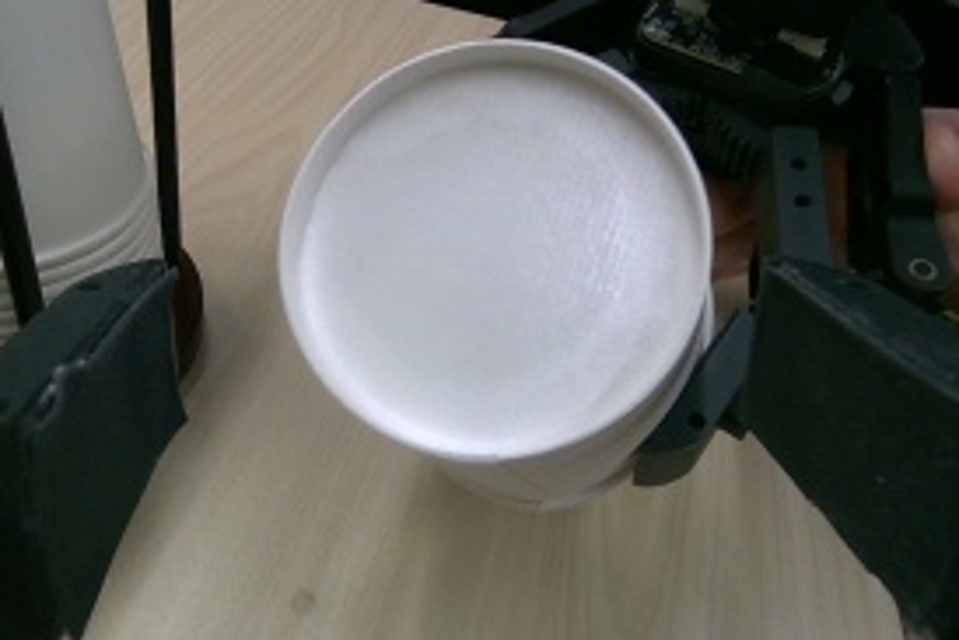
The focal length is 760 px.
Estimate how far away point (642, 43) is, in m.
0.19
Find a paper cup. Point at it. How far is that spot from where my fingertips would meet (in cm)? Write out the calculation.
Where the fingertips would meet: at (454, 302), depth ≈ 11.4 cm
Paper cup: at (498, 236), depth ≈ 9.8 cm
Forward = object depth - fingertip depth = 9.8 - 11.4 = -1.6 cm
Right of the fingertips ≈ 0.4 cm
Down from the fingertips ≈ -1.0 cm
Straight-line distance = sqrt(forward^2 + right^2 + down^2) = sqrt((-1.6)^2 + 0.4^2 + (-1.0)^2) = 1.9 cm
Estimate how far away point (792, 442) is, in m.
0.08
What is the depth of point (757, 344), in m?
0.09
